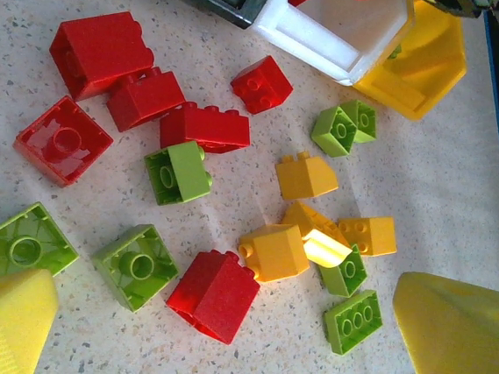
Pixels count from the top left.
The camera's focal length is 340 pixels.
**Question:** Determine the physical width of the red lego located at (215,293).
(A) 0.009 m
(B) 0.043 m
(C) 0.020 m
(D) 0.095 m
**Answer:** (B) 0.043 m

